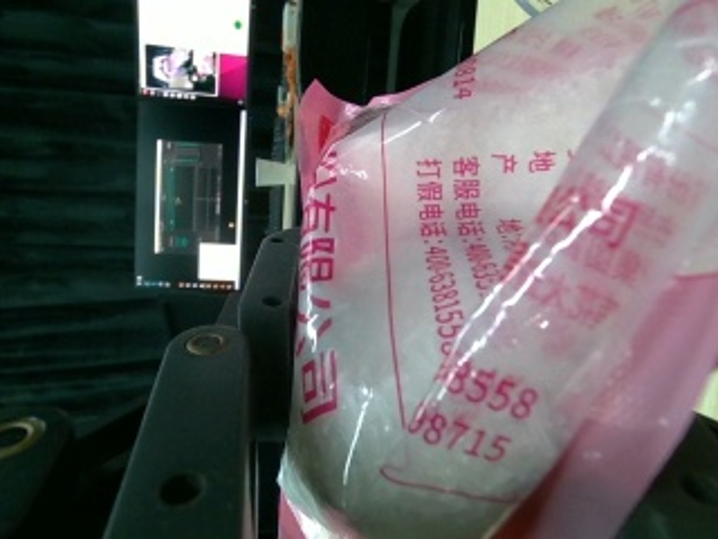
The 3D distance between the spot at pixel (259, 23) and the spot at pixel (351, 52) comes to 0.60 meters.
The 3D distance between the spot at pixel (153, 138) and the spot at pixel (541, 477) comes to 1.87 meters.
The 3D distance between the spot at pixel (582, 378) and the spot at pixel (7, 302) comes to 2.33 meters.
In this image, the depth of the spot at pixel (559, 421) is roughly 0.06 meters.
